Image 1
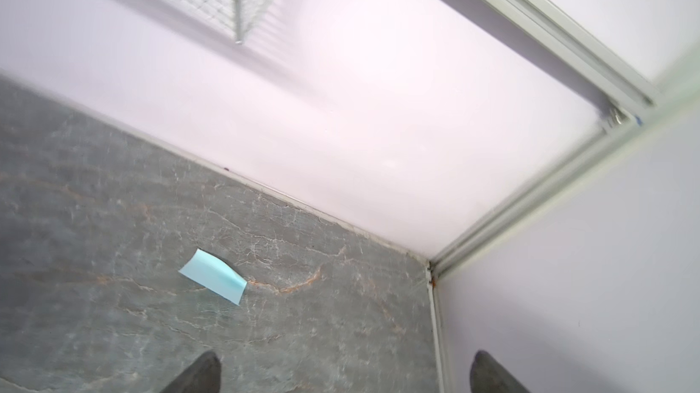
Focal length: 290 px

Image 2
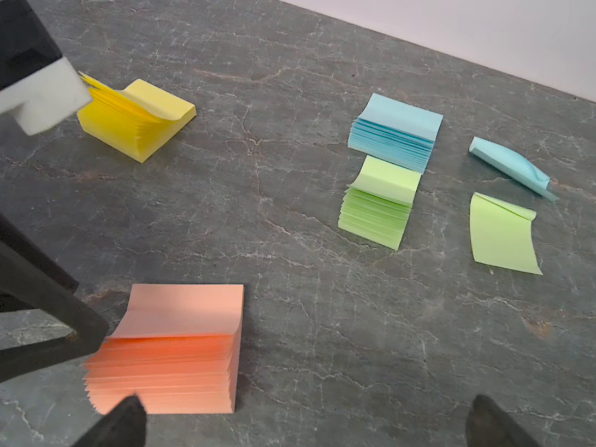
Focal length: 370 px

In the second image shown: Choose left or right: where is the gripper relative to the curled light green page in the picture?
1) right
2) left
2
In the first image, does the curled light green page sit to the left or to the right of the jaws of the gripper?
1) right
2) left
2
